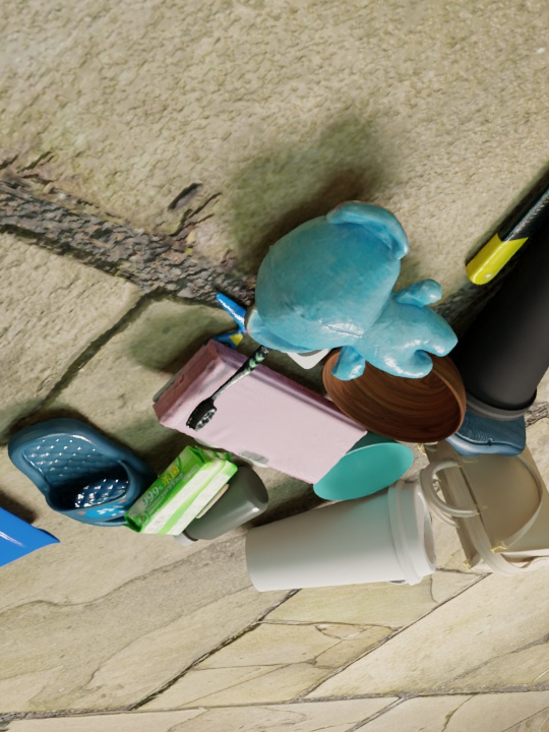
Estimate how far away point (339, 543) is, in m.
1.11
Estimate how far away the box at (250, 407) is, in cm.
92.7
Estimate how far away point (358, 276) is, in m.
0.74
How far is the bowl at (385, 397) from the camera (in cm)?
93.4
